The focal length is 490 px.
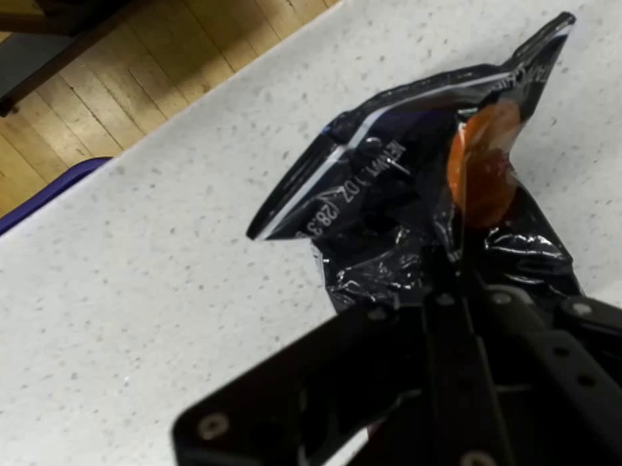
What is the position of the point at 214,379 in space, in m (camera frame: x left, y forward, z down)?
(0.049, 0.261, 0.076)

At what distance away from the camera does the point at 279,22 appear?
3.356 feet

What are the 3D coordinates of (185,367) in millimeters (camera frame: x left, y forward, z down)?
(63, 258, 69)

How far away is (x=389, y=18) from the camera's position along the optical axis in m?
0.204

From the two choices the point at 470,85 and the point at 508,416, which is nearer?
the point at 508,416

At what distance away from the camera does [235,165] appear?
0.224 meters

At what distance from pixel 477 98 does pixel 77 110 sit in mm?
1103

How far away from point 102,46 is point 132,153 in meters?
0.941

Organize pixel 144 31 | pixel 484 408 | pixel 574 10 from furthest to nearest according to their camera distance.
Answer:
pixel 144 31 > pixel 574 10 > pixel 484 408

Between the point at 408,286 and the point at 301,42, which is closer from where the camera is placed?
the point at 408,286

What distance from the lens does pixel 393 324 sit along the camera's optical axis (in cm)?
12.1

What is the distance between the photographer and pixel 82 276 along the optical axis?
23.9 cm

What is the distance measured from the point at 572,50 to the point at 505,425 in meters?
0.194

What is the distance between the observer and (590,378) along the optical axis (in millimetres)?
86

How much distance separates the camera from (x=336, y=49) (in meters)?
0.208

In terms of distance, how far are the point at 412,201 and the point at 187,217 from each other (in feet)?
0.411

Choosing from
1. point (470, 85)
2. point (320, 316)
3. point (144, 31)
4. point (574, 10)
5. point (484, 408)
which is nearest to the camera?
point (484, 408)

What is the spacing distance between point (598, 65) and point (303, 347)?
0.195 meters

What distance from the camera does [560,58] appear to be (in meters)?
0.210

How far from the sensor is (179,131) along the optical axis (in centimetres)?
21.8

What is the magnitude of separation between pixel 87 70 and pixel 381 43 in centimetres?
99.8

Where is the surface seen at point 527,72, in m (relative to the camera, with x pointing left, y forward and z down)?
(-0.058, 0.126, -0.043)

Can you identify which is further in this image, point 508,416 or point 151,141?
point 151,141
